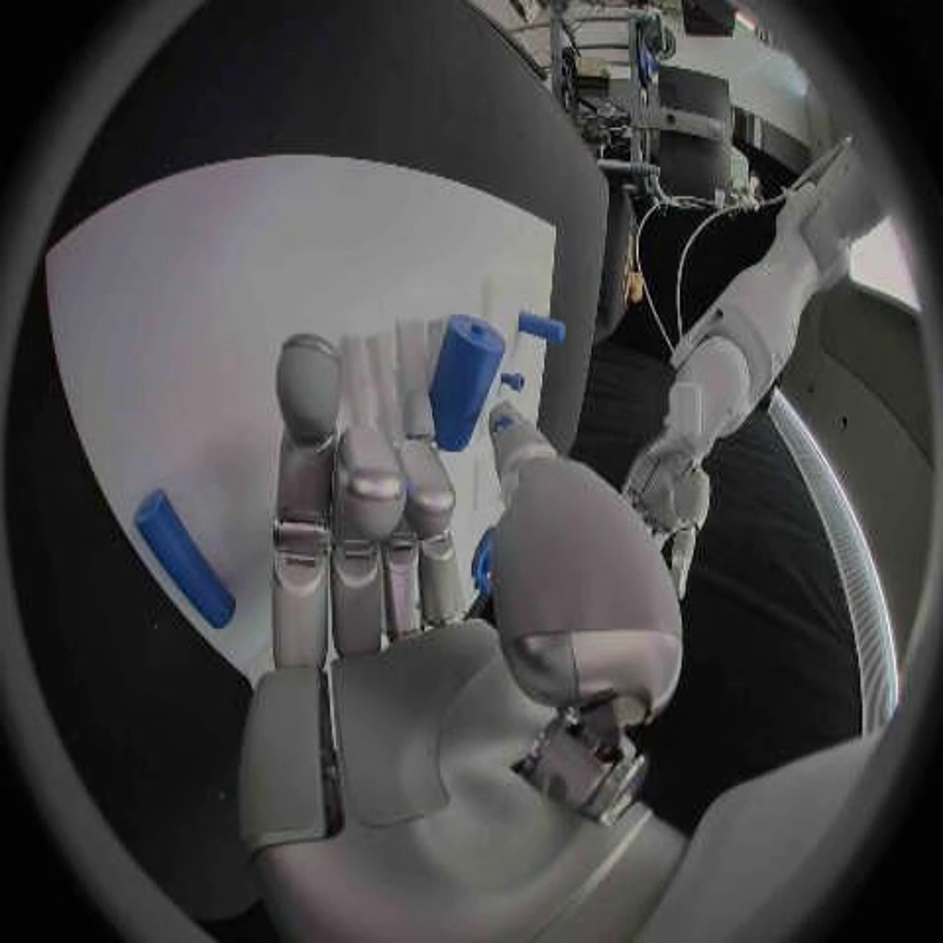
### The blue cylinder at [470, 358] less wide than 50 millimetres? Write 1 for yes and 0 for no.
1

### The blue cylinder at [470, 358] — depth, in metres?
~0.131 metres

